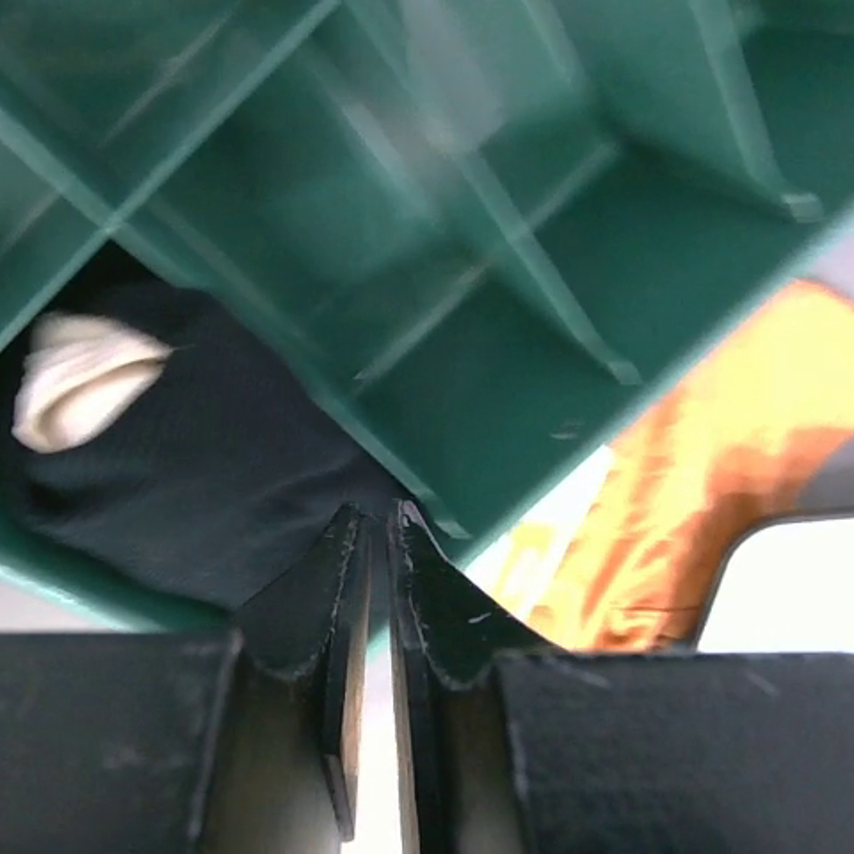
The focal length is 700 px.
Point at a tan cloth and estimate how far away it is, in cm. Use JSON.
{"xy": [88, 369], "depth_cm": 13.7}
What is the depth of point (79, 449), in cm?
14.0
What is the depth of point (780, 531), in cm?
32.0
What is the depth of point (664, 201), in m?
0.195
